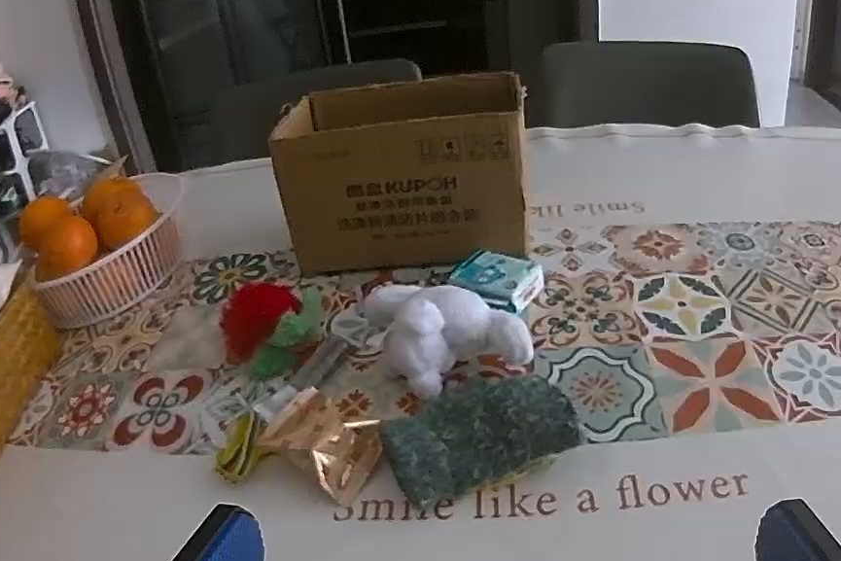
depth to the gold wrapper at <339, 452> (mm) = 389
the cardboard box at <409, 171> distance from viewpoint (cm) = 52
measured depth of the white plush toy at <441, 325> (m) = 0.44
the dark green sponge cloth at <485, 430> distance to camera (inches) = 16
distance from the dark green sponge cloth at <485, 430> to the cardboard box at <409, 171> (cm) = 26
